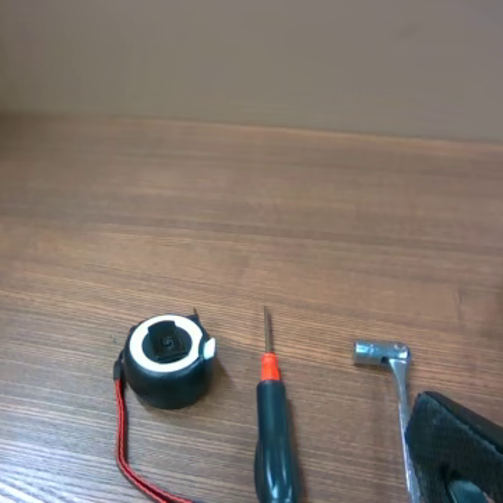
Would moving the gripper 8 centimetres in its pointing direction leave it still before the round black tape reel?
[A] No
[B] Yes
Answer: [B] Yes
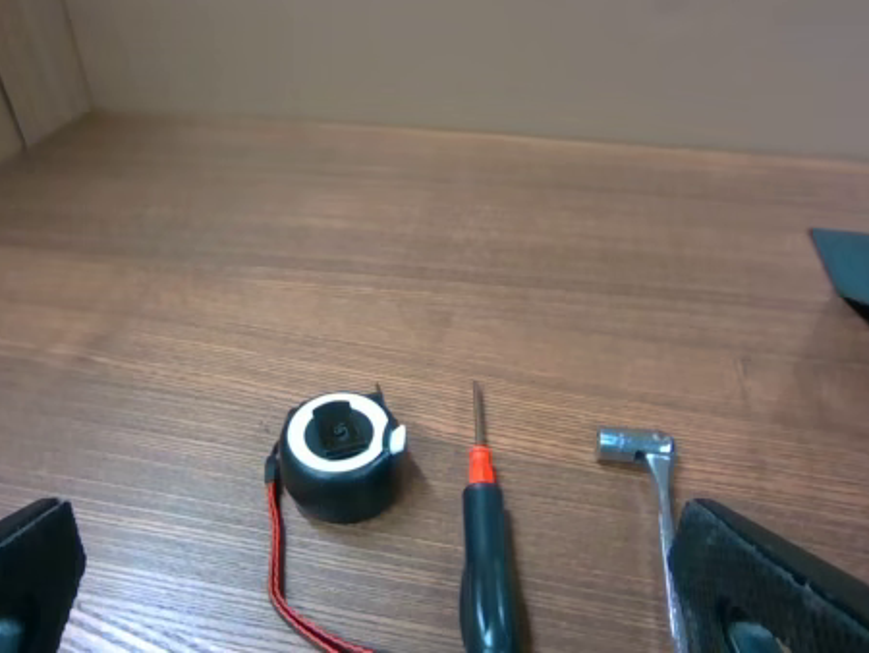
Would moving the gripper 5 centimetres in its pointing direction leave it still before the screwdriver?
[A] No
[B] Yes
Answer: [B] Yes
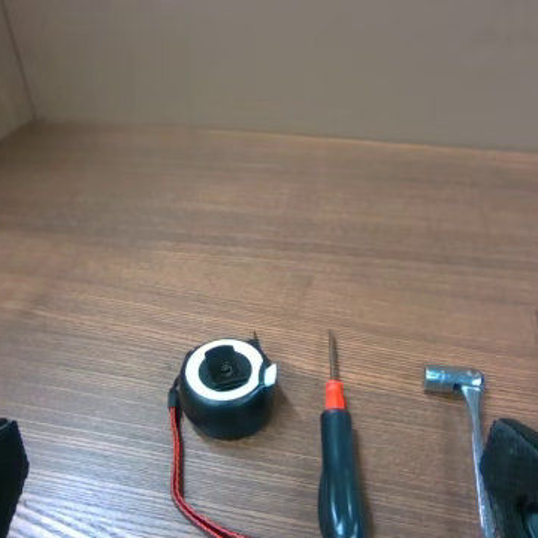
Would moving the gripper 10 centimetres in its pointing direction leave it still before the screwdriver?
[A] No
[B] Yes
Answer: [A] No
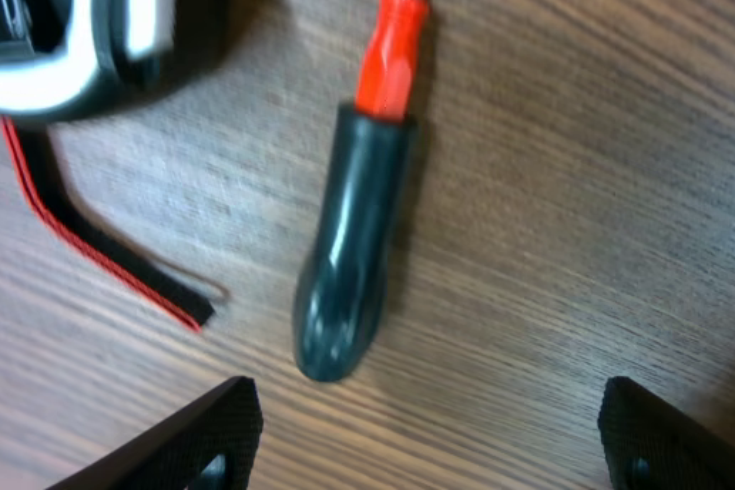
Would moving the gripper 3.4 centimetres in its pointing direction leave it still before the screwdriver at x=339, y=296?
[A] Yes
[B] No
Answer: [B] No
